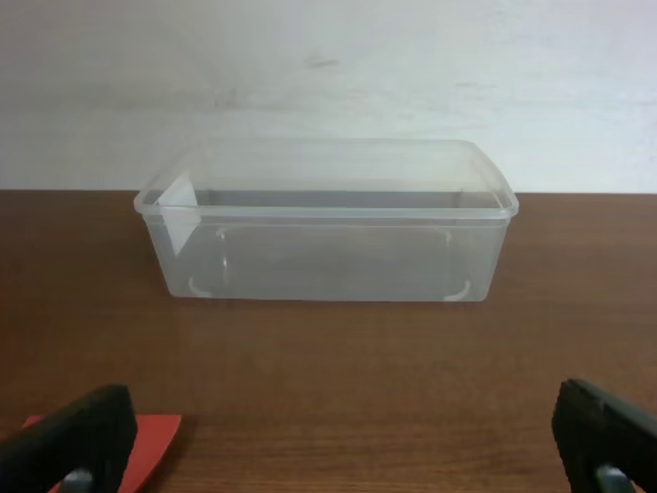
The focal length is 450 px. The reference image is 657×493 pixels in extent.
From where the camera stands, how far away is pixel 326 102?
575mm

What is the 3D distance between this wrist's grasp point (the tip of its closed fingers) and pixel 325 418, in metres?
0.221

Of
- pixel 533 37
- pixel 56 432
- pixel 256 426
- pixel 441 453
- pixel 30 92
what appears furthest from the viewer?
pixel 30 92

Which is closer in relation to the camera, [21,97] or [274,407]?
[274,407]

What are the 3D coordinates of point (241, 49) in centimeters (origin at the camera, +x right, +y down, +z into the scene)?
(-10.6, -24.2, 55.1)

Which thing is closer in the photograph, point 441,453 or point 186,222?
point 441,453

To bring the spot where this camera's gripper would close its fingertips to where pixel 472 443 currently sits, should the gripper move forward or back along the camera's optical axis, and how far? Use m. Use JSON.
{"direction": "forward", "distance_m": 0.185}

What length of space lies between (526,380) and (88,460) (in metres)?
0.314

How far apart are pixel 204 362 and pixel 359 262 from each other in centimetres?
14.8

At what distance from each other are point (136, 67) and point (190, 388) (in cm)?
43.2

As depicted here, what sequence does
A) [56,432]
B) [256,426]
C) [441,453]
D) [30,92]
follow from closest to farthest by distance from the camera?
[56,432]
[441,453]
[256,426]
[30,92]

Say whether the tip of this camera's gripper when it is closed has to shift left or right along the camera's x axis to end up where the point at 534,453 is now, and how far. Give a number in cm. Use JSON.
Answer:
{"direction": "right", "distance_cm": 12.6}

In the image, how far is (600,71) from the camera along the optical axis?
535 millimetres

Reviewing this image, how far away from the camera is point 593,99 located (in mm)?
551

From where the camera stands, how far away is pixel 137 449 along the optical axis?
0.269 m

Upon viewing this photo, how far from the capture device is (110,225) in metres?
0.556

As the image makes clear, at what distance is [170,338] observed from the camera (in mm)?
374

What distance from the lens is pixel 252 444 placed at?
28.5 cm

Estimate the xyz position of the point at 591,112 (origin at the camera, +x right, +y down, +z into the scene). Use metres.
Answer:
(0.343, -0.174, 0.560)

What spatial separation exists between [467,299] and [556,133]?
31.9 centimetres

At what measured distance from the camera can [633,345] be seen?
0.349m

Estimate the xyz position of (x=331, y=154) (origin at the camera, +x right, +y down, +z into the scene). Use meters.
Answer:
(0.005, -0.126, 0.608)

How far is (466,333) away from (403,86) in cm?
33.6

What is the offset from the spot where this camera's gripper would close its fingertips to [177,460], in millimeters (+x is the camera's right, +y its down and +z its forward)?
(-96, 98, 181)

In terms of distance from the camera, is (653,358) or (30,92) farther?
(30,92)

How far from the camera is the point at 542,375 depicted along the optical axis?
32.5cm

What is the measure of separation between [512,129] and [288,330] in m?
0.410
